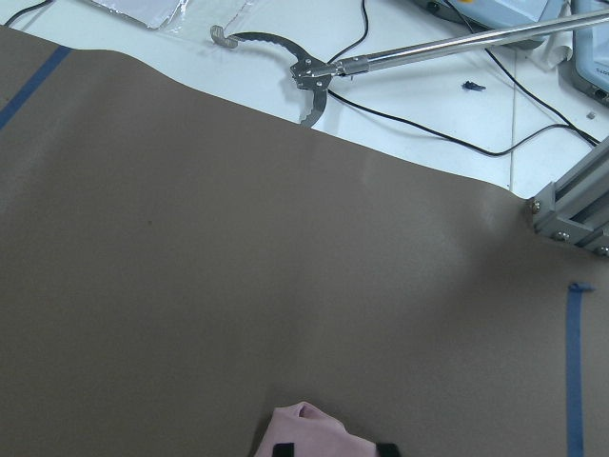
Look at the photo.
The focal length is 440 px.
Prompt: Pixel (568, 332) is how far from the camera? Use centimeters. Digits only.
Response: 28.6

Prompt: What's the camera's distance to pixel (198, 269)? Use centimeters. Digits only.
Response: 26.4

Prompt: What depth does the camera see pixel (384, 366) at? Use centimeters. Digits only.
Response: 25.5

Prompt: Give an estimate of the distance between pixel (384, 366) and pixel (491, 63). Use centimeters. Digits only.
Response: 49.1

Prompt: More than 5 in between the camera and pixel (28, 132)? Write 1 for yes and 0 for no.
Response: 1

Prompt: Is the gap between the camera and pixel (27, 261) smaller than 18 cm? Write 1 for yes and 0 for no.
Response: 0

